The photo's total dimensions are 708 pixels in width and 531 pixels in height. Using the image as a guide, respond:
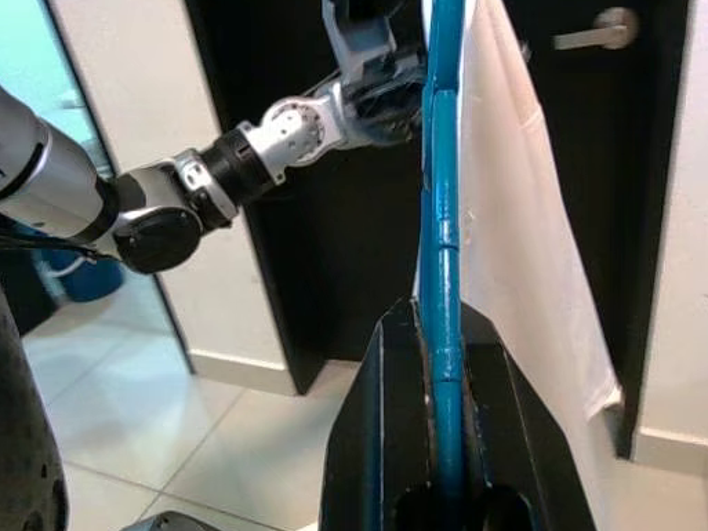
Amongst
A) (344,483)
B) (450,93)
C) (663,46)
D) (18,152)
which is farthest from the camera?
(663,46)

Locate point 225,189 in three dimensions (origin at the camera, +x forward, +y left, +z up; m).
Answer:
(0.457, 0.104, 0.062)

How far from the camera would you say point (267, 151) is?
1.497ft

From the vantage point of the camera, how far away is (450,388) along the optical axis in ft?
0.241

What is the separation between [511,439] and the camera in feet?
0.225

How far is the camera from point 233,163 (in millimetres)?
454

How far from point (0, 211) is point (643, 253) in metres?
0.857

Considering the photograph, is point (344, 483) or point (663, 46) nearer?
point (344, 483)

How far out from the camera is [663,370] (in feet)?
3.115

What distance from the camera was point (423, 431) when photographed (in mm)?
68

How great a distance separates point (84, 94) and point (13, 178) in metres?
0.917

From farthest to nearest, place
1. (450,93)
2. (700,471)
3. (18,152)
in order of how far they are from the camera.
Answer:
1. (700,471)
2. (18,152)
3. (450,93)

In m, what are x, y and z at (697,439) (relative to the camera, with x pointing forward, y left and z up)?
(0.976, -0.614, -0.311)

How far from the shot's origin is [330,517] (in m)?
0.065

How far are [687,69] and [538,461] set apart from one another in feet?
2.856

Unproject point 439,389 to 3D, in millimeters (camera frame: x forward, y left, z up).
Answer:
(73, -11, -16)

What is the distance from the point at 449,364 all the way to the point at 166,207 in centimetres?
39.1

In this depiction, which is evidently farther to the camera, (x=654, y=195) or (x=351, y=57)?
(x=654, y=195)

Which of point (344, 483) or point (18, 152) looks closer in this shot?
point (344, 483)

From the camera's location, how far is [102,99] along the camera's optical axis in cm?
113.4

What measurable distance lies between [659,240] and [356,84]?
0.653 meters

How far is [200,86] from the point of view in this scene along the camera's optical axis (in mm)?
1021
